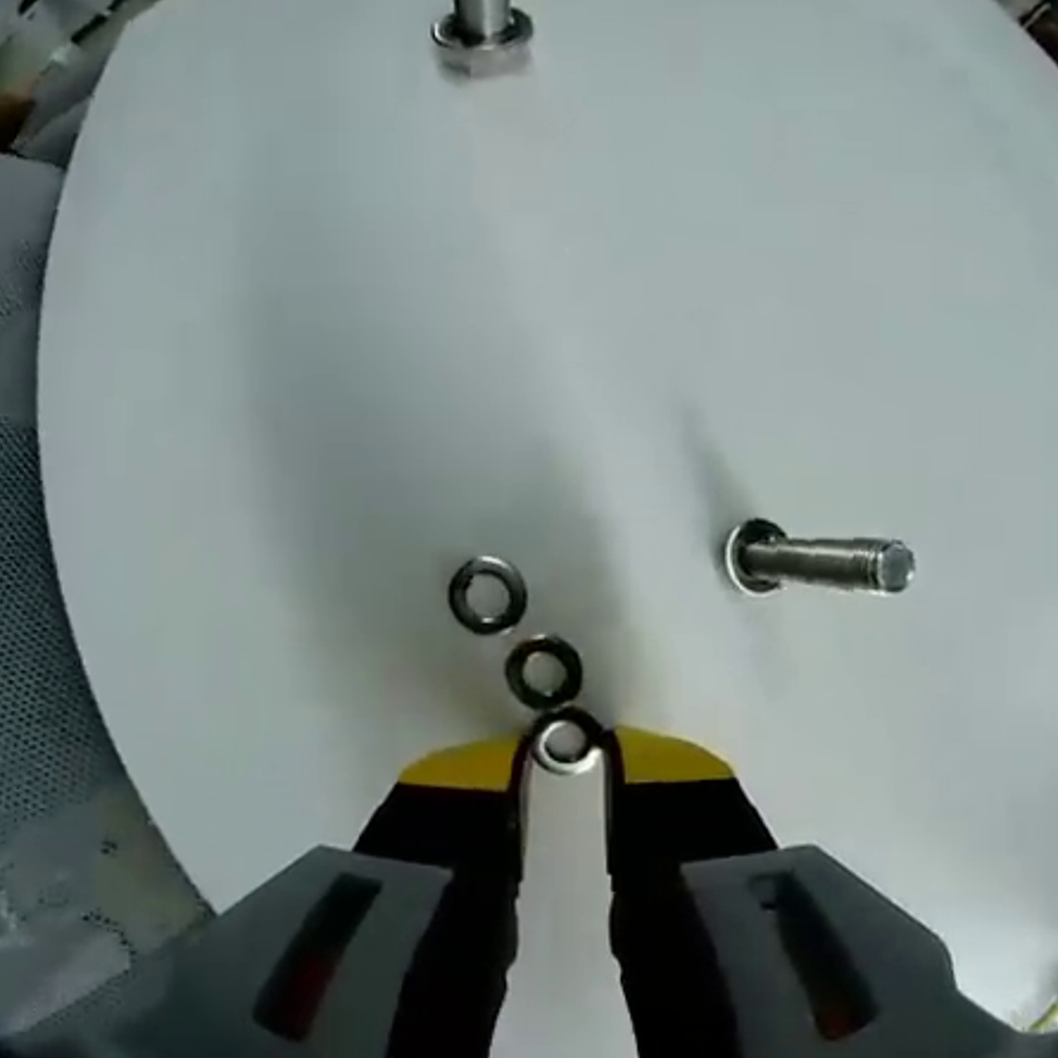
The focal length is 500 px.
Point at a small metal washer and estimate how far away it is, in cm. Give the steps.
Position in the image: (481, 567)
Edges: (448, 595), (526, 595)
Span in pixels = 526 − 448 = 78 px
Physical span ≈ 2.0 cm
Depth = focal length × physical span ÷ span in pixels = 500 × 2.0 ÷ 78 = 12.8 cm
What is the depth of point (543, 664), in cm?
12.3
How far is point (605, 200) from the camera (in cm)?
13.0
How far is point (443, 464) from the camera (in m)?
0.125
